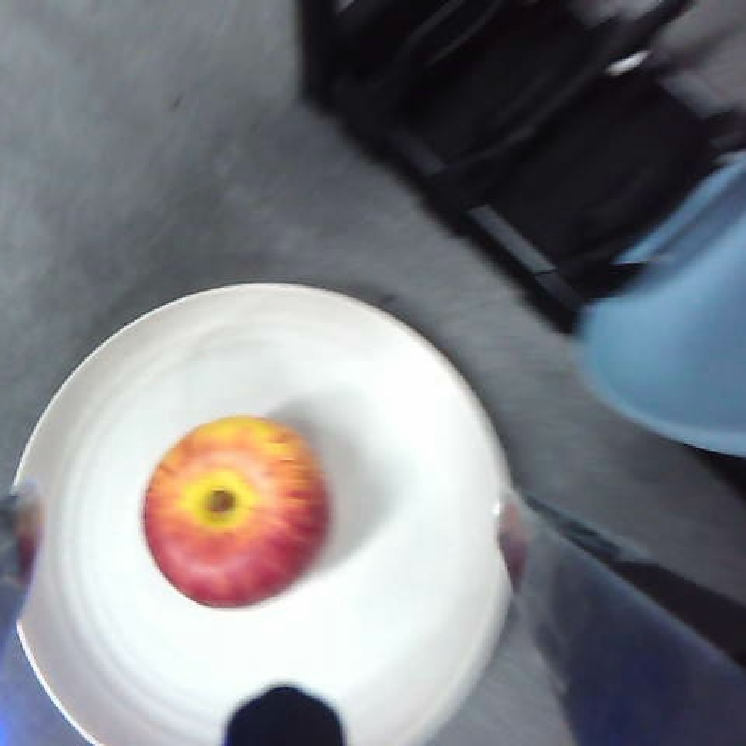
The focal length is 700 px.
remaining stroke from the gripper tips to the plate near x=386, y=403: 15.9 centimetres
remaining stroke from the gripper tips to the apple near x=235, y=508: 9.0 centimetres
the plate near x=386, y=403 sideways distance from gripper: Right by 4.9 centimetres
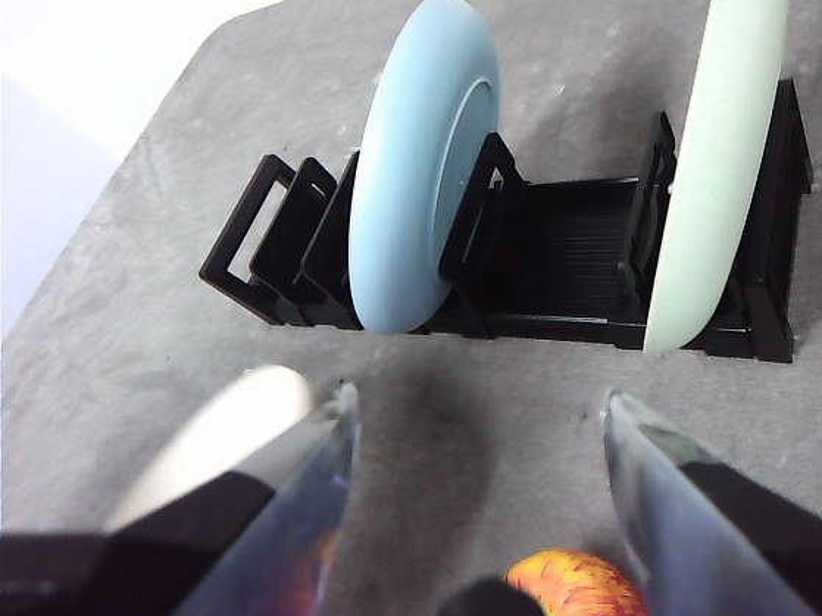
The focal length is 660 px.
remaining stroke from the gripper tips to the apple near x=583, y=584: 8.8 centimetres
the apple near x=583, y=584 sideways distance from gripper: Right by 4.0 centimetres
